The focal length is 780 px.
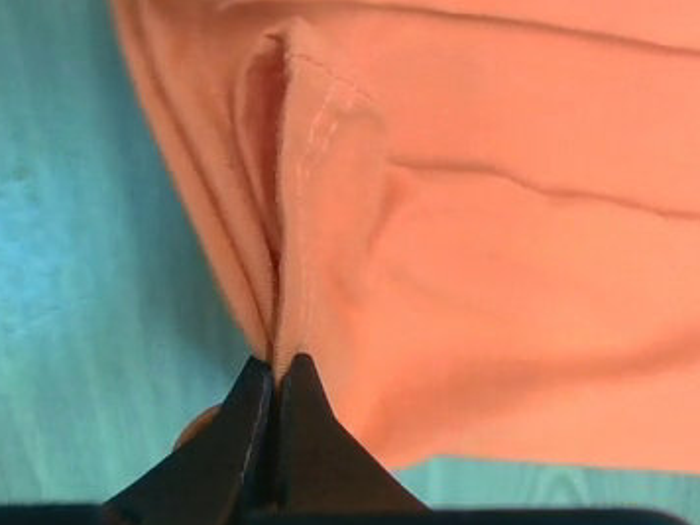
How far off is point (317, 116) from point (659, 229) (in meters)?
0.120

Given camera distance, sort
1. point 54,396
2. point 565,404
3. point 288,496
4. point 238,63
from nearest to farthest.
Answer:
point 288,496
point 238,63
point 54,396
point 565,404

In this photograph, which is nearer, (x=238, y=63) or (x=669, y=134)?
(x=238, y=63)

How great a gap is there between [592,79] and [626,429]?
0.106 meters

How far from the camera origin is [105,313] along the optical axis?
0.206 m

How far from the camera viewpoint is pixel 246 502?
0.082 meters

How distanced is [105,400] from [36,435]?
0.022 meters

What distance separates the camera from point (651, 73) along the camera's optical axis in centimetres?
21.9

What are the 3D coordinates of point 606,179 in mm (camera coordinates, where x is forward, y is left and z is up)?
(225, -73, 23)

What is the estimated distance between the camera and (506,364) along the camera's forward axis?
8.97 inches

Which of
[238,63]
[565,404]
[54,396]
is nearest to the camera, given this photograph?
[238,63]

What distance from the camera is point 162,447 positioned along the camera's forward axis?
0.220 metres

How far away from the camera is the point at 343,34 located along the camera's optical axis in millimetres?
198

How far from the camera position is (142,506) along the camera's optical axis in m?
0.078

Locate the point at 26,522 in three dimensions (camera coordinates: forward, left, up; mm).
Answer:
(33, 14, -11)

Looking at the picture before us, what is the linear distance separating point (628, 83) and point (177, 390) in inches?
5.96

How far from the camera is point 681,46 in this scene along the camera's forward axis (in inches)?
8.58

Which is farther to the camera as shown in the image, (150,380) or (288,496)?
(150,380)

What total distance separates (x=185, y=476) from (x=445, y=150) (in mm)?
143

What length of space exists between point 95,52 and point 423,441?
5.43 inches

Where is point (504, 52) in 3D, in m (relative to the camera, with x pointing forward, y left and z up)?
(0.209, -0.041, 0.056)

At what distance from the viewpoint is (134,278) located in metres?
0.206

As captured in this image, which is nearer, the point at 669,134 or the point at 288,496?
the point at 288,496
